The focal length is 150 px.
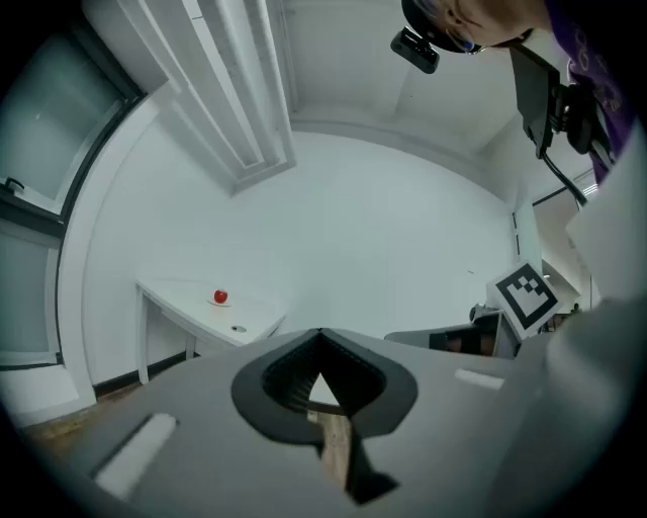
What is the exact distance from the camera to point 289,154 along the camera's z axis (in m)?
1.159

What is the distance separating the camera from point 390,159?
1.294m

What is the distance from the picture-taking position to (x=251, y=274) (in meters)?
1.124

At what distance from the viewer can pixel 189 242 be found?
0.900 metres

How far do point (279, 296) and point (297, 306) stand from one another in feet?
0.500

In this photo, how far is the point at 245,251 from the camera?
45.58 inches

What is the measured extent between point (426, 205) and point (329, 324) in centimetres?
131.1

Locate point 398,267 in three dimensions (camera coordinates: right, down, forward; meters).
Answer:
(0.579, 0.077, 1.101)

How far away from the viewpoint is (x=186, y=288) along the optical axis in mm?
785

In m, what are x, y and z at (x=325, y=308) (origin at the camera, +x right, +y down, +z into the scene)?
(0.011, 0.364, 1.066)

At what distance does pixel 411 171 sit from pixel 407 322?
1.385 m

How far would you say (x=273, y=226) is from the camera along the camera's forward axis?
3.903 ft

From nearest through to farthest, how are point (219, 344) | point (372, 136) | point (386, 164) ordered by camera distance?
point (219, 344)
point (386, 164)
point (372, 136)

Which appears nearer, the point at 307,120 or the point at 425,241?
the point at 425,241

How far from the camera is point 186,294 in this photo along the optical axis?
2.246 feet

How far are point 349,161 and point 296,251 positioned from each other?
98.6 cm

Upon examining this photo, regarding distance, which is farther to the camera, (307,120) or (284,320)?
(307,120)

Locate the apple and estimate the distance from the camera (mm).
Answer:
[221,296], 771 mm
